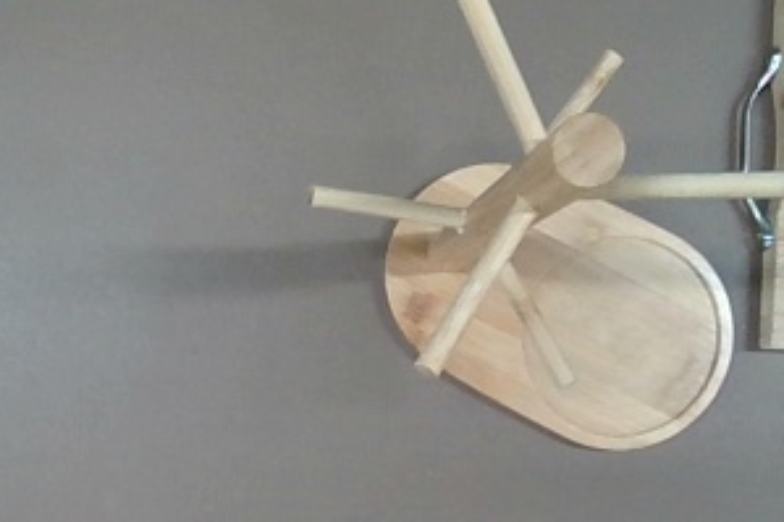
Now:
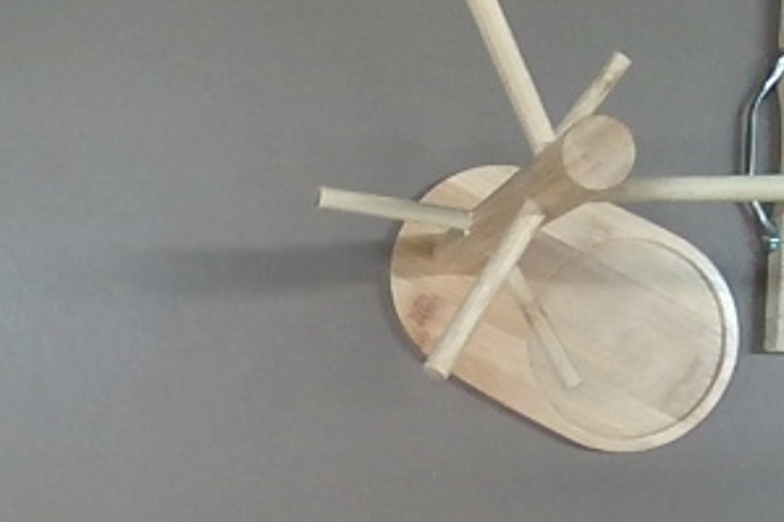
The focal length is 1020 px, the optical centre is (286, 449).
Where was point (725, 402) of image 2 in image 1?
[720, 400]
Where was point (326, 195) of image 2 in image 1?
[319, 194]
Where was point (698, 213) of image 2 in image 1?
[692, 211]
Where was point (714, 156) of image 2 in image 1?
[708, 153]
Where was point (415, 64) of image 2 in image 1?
[409, 62]
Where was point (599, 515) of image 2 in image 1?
[594, 513]
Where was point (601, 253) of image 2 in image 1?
[596, 251]
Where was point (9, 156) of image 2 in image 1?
[3, 155]
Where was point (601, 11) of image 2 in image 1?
[595, 9]
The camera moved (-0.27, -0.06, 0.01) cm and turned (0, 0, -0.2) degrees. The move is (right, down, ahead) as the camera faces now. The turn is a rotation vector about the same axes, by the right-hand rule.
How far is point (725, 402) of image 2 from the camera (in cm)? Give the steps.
Match in image 1: (720, 400)
Lens distortion: small
With the camera's turn undone = (720, 400) rotated by (0, 0, 0.2) degrees = (720, 402)
Parallax in x = 720 − 725 = -5 px, too small to triangulate
Depth by eye ≈ 62.4 cm
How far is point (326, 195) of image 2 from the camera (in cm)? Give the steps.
Match in image 1: (319, 194)
Lens distortion: small
With the camera's turn undone = (319, 194) rotated by (0, 0, 0.2) degrees = (320, 194)
Parallax in x = 320 − 326 = -6 px, too small to triangulate
Depth by eye ≈ 46.3 cm
